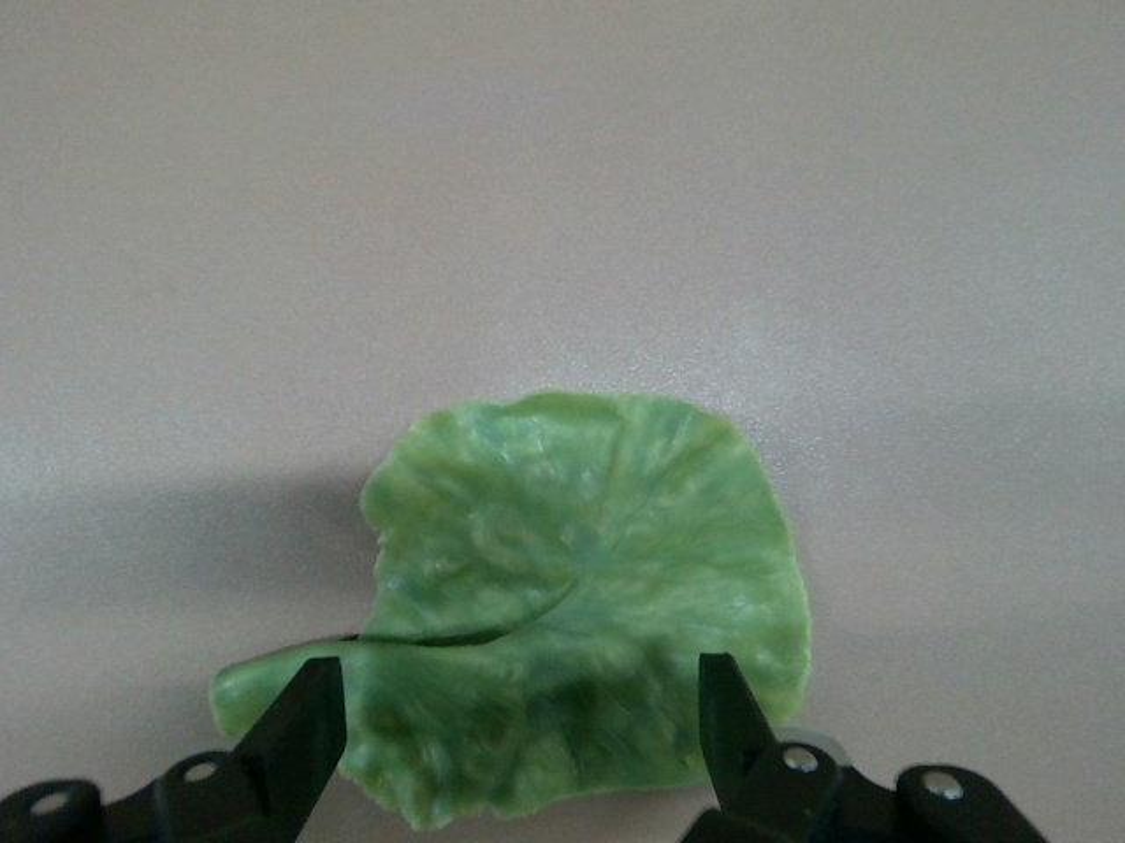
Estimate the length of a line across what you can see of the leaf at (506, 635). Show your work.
Real size ≈ 10.2 cm
Opposite edges: (464, 402), (537, 808)
Size in pixels = √((537 − 464)² + (808 − 402)²) = 413 px
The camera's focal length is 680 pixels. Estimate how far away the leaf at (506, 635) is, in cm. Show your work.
Depth = focal length × real size / size in pixels = 680 × 10.2 / 413 = 16.8 cm
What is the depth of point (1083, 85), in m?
0.190
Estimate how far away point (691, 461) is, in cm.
17.5
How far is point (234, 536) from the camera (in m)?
0.175
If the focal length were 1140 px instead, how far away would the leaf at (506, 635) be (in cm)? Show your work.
Depth = focal length × real size / size in pixels = 1140 × 10.2 / 413 = 28.2 cm
